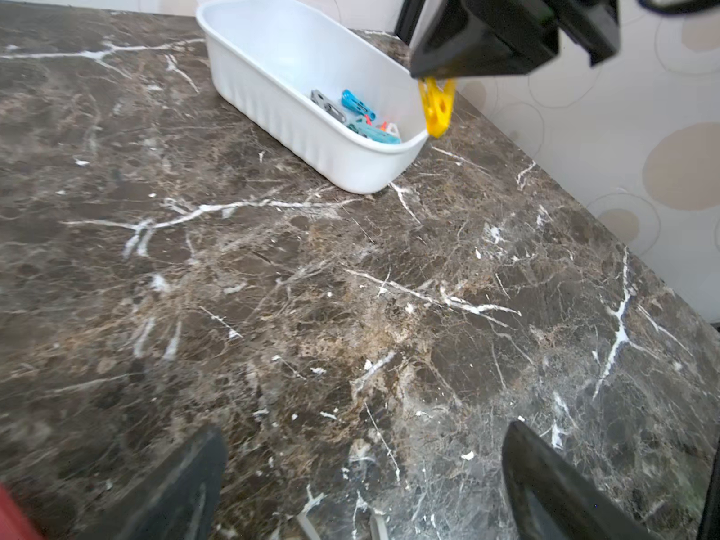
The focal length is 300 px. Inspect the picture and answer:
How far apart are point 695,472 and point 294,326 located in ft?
1.159

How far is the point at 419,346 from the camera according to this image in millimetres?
237

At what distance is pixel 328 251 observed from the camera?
0.259 meters

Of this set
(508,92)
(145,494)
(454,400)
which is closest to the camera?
(145,494)

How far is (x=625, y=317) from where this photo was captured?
0.335 meters

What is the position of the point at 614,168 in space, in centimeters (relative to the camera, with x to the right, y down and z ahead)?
(39.3, -14.6, 46.5)

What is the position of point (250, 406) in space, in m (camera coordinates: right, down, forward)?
(-0.065, 0.076, 0.180)

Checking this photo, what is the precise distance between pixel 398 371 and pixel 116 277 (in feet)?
0.649

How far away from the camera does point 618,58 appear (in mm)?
423

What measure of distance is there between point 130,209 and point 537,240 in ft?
1.343

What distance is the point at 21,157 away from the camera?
22.1 cm

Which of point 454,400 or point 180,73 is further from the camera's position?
point 180,73

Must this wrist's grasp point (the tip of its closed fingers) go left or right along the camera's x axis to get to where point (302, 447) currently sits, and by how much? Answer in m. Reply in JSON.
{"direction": "left", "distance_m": 0.034}

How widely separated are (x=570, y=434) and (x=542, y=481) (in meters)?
0.213

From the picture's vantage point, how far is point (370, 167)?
0.272m

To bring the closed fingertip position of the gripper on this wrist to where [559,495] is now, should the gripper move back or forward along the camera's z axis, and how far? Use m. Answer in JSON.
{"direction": "back", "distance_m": 0.027}

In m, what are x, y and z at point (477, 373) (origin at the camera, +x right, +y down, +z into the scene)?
(0.093, 0.076, 0.240)

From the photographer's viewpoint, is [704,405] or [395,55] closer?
[704,405]

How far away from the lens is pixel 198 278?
21.3 centimetres

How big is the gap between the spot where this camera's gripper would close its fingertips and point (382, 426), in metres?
0.111

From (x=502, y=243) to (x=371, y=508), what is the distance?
0.907 ft

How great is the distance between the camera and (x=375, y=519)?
170 millimetres

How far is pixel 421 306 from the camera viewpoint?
0.848 feet

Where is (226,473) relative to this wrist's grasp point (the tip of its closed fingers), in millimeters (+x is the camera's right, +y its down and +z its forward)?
(-71, 50, 65)

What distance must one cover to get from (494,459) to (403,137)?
1.071ft

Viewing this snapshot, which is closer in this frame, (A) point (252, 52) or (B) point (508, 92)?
(A) point (252, 52)

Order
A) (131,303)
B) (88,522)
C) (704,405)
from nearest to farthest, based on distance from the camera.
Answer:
1. (88,522)
2. (131,303)
3. (704,405)
